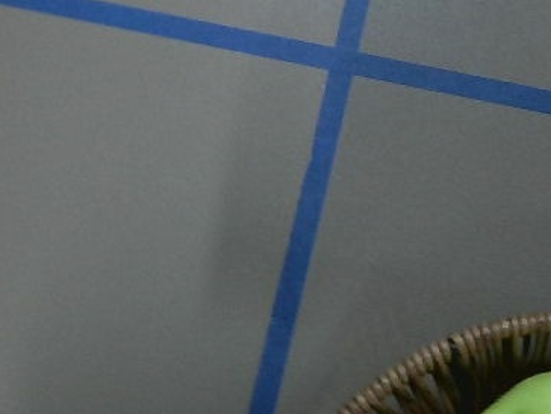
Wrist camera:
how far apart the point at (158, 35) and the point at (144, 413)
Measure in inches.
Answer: 5.9 in.
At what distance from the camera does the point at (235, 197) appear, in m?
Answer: 0.286 m.
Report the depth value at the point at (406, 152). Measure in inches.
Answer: 11.1 in.
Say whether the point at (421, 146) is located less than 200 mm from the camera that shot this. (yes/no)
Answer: No.
